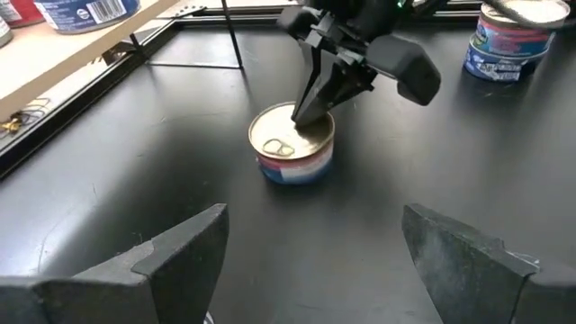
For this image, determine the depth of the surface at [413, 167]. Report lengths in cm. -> The surface at [413, 167] sits about 29.2 cm away.
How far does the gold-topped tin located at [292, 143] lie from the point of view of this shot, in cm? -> Around 28.2 cm.
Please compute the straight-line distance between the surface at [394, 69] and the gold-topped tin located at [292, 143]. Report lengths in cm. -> 11.6 cm or so.
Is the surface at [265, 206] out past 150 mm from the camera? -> yes
